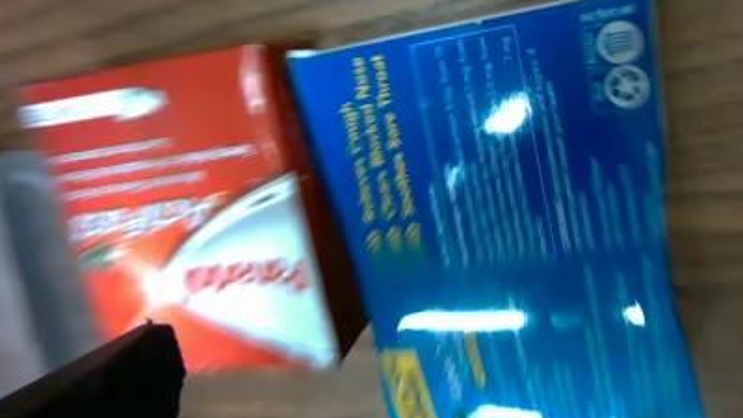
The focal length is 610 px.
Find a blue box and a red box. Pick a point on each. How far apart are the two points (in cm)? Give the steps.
Blue box: at (483, 119), depth: about 13.6 cm
Red box: at (207, 242), depth: about 15.7 cm
Difference in the image plane: about 7.8 cm
Depth difference = 15.7 - 13.6 = 2.1 cm
Total distance = sqrt(difference in the image plane^2 + depth difference^2) = sqrt(7.8^2 + 2.1^2) = 8.1 cm
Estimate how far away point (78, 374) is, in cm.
7.5
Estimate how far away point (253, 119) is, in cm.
14.6
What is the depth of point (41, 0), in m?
0.181
